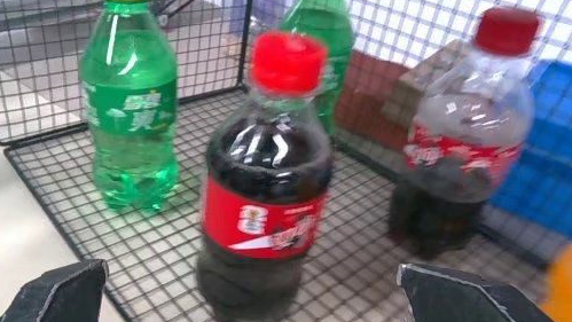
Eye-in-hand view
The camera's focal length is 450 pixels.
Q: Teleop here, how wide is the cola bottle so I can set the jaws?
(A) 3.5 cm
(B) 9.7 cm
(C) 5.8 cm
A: (C)
